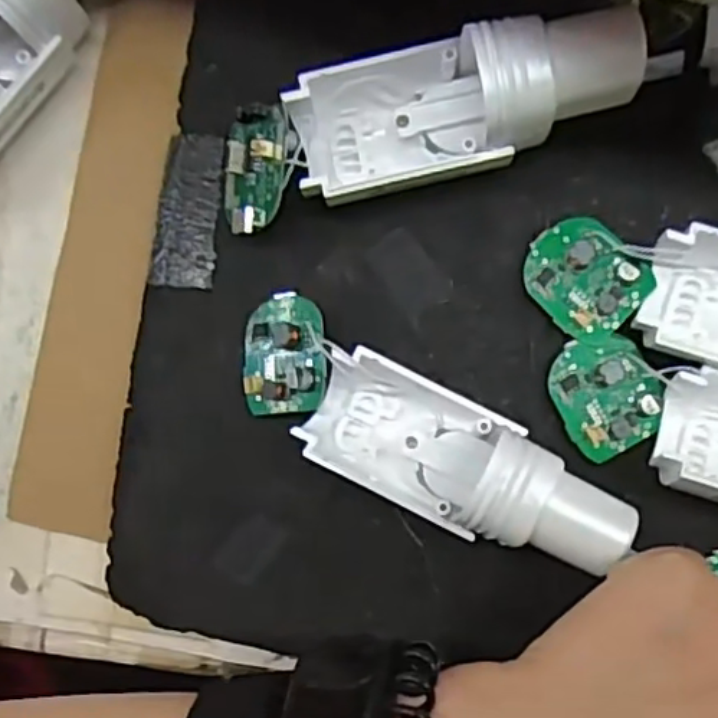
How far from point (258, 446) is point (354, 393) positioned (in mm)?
34

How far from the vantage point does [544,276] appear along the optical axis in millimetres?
254

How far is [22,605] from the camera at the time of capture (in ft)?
0.871

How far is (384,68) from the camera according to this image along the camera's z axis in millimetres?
249

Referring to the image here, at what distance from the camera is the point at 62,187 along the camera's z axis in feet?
0.922

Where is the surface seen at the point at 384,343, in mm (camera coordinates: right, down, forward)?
(8, -4, 258)

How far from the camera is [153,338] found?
0.265 m

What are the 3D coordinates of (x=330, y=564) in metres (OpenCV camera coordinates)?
(-0.009, 0.062, 0.250)

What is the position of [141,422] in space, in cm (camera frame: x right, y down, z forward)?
(-6.7, 2.0, 26.1)

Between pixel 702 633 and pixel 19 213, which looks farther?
pixel 19 213

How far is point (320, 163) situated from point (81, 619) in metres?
0.160

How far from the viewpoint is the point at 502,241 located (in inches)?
10.25

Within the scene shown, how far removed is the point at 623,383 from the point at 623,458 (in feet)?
0.072

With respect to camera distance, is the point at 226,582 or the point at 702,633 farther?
the point at 226,582

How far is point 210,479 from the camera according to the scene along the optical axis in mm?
257

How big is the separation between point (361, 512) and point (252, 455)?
3.8 centimetres

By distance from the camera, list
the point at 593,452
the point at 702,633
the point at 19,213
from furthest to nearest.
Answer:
the point at 19,213 → the point at 593,452 → the point at 702,633

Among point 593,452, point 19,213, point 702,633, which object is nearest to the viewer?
point 702,633

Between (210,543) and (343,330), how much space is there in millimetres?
76

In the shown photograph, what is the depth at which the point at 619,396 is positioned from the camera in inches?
9.79

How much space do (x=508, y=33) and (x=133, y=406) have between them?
0.483ft

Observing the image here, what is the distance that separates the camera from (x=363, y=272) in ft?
0.861
